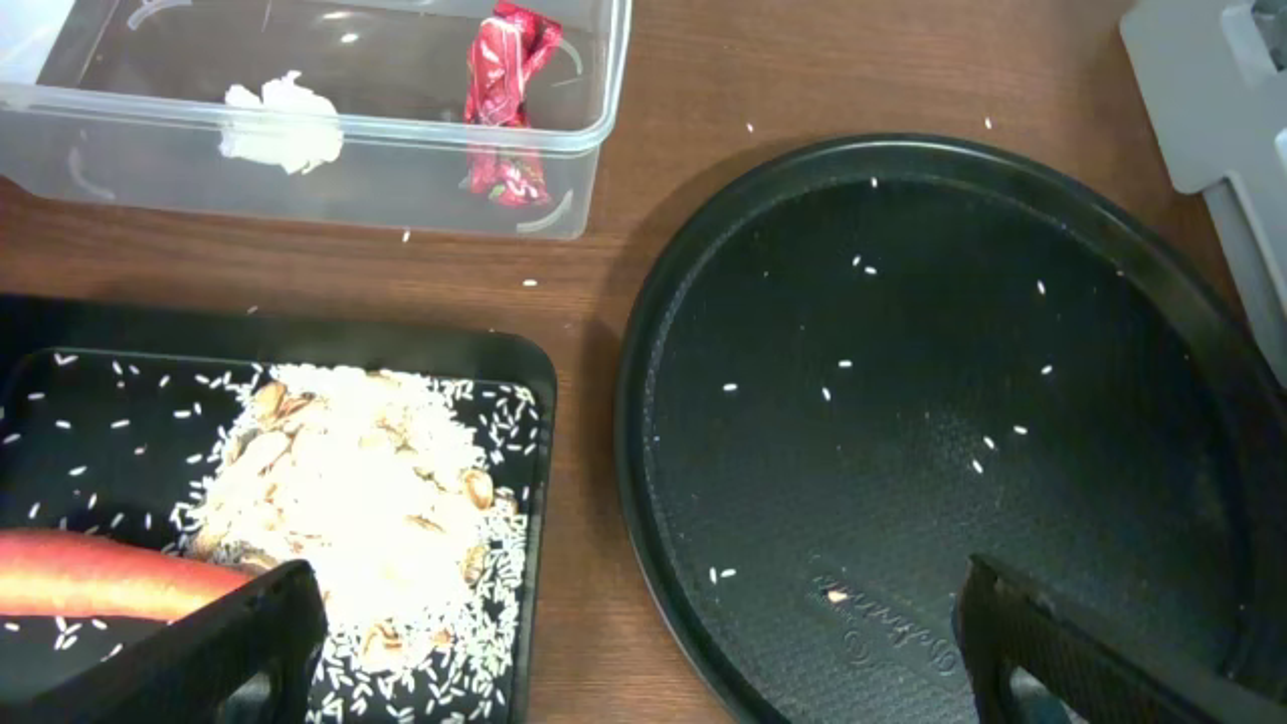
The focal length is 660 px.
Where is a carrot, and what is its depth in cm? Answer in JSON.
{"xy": [101, 580], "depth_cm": 25.2}
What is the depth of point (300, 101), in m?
0.333
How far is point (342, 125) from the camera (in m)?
0.260
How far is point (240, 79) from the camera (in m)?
0.379
